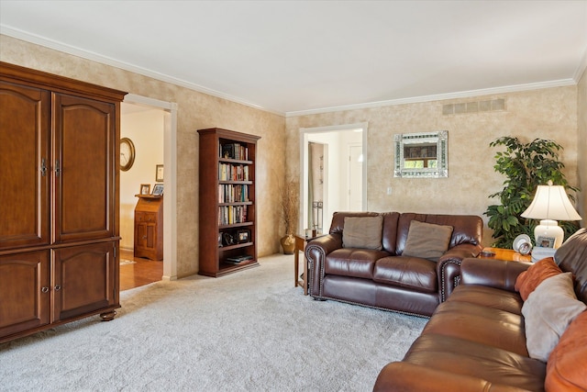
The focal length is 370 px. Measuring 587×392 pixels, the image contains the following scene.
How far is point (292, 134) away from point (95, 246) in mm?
4253

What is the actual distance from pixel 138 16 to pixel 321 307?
3014 millimetres

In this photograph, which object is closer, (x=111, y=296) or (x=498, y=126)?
(x=111, y=296)

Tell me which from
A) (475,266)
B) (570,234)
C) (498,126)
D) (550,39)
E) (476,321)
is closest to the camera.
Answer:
(476,321)

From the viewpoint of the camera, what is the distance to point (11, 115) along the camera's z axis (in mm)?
2613

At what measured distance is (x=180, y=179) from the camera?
479 centimetres

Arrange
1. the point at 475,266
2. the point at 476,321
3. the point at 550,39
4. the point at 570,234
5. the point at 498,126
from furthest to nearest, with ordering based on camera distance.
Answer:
the point at 498,126, the point at 570,234, the point at 550,39, the point at 475,266, the point at 476,321

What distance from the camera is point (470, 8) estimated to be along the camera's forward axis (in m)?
2.79

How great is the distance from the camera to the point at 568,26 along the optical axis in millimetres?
3098

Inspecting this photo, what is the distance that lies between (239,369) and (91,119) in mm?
2300

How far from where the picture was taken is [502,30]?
3.18 m

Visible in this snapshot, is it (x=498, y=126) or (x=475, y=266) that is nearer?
(x=475, y=266)

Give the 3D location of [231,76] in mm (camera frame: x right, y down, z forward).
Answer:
(-756, -1456, 4523)

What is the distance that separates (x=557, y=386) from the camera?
3.81 ft

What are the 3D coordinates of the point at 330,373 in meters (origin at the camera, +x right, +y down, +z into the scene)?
(0.23, 1.12, 2.33)

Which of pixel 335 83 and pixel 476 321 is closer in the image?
pixel 476 321

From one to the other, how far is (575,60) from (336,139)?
485 centimetres

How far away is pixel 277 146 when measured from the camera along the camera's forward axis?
660 cm

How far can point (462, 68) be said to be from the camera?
417 cm

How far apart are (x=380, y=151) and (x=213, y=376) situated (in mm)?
4447

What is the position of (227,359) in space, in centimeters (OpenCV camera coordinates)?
(-45, 111, 251)

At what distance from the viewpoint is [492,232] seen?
5059mm

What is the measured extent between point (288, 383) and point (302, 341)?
1.98ft
